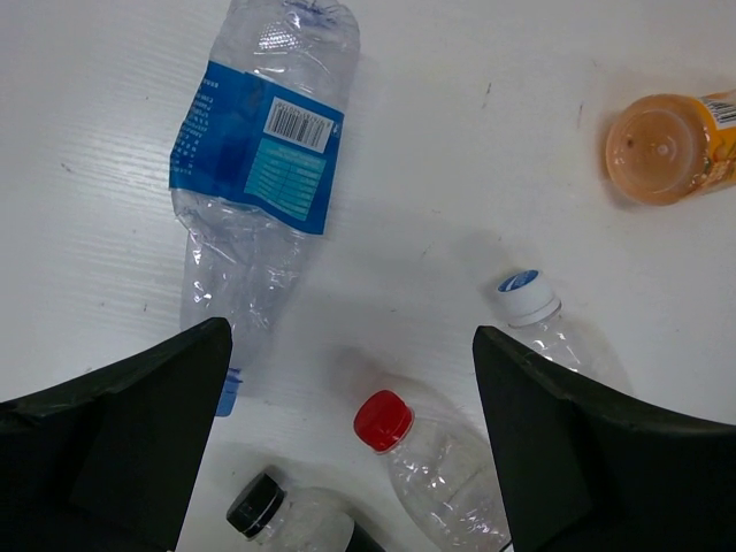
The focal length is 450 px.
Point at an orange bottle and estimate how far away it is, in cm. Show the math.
Location: (671, 146)
Opposite edges: (669, 94), (674, 202)
Size in the image = √((674 − 669)² + (202 − 94)²) = 108 px
Real size ≈ 5.8 cm
Distance = focal length × real size ÷ size in the image = 450 × 5.8 ÷ 108 = 24.2 cm
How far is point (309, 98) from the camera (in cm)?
20.8
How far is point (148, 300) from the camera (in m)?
0.255
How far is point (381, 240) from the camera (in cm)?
27.4
